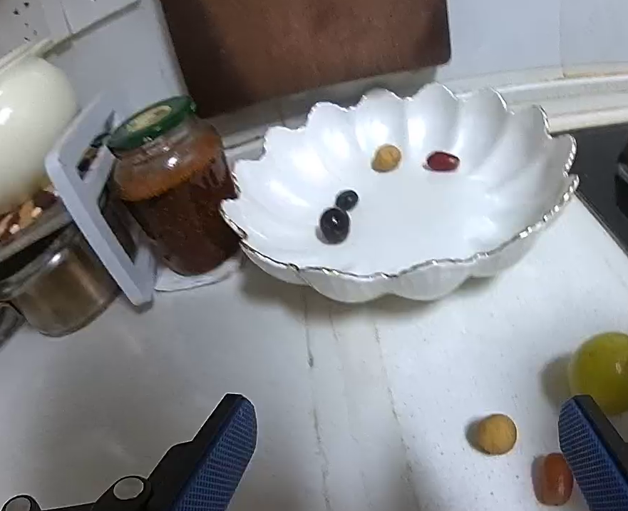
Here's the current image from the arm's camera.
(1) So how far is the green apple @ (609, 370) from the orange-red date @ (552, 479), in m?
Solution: 0.064 m
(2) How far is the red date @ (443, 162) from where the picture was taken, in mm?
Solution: 400 mm
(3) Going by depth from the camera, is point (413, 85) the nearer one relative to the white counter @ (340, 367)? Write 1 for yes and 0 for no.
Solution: 0
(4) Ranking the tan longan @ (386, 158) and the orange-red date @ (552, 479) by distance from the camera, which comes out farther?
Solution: The tan longan
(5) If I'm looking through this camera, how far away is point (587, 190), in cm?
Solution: 34.3 cm
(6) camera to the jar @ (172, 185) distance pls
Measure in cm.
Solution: 33.5 cm
